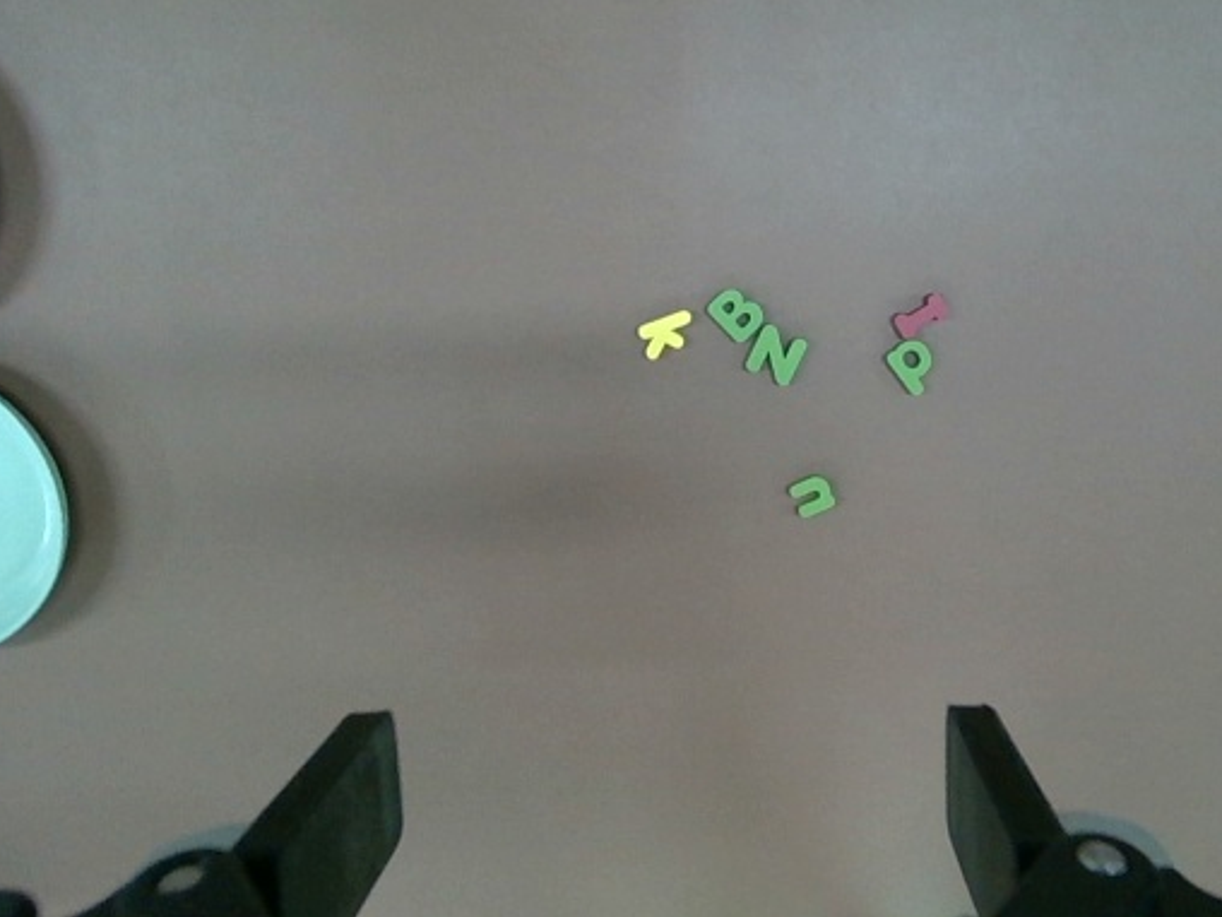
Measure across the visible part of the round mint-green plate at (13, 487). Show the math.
True size ≈ 14.5 cm
Opposite edges: (14, 410), (14, 634)
Size in the image = 634 - 410 = 224 px
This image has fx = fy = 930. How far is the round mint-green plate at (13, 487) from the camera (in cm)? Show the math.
Distance from the camera = focal length · true size / size in the image = 930 · 14.5 / 224 = 60.2 cm
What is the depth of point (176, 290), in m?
0.571
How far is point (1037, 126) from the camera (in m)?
0.554
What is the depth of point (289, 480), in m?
0.594
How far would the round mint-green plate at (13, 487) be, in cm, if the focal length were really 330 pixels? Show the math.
Distance from the camera = focal length · true size / size in the image = 330 · 14.5 / 224 = 21.4 cm
